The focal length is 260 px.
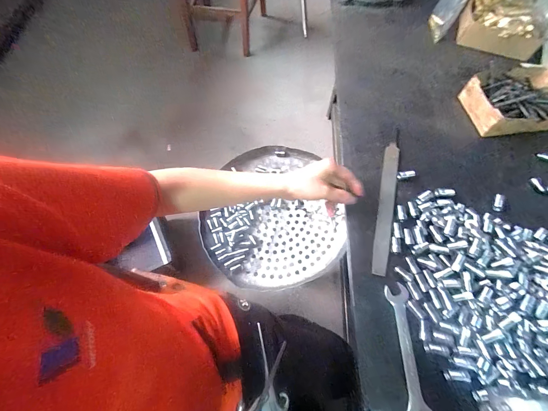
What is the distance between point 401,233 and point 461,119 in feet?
1.037

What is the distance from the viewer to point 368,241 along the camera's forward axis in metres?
0.432

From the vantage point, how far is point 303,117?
133.5cm

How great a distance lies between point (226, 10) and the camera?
1.451 meters

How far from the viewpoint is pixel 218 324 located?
0.477 m

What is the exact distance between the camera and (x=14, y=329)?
15.5cm

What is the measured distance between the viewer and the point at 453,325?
365 millimetres

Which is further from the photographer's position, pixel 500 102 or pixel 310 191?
pixel 500 102

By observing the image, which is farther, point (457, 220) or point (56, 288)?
point (457, 220)

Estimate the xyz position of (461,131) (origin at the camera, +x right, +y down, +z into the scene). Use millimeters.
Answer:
(385, -152, 531)

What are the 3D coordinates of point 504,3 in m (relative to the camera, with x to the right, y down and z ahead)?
(0.529, -0.464, 0.594)

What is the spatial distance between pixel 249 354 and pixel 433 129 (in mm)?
577

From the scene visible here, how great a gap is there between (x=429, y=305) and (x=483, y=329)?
0.217 ft

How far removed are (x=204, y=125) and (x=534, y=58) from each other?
48.60 inches

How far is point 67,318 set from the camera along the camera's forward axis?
0.603 feet

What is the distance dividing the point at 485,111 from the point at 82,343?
27.40 inches

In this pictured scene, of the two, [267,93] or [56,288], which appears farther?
[267,93]

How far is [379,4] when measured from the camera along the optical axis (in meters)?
0.697

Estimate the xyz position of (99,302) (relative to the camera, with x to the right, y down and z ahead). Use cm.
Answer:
(-14.5, 8.1, 21.6)

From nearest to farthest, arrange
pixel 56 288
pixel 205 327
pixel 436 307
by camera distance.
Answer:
pixel 56 288
pixel 436 307
pixel 205 327

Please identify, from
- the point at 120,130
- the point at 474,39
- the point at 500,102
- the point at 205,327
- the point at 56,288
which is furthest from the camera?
the point at 120,130

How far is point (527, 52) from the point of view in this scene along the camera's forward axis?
58.0 cm

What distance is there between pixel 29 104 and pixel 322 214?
1359 millimetres
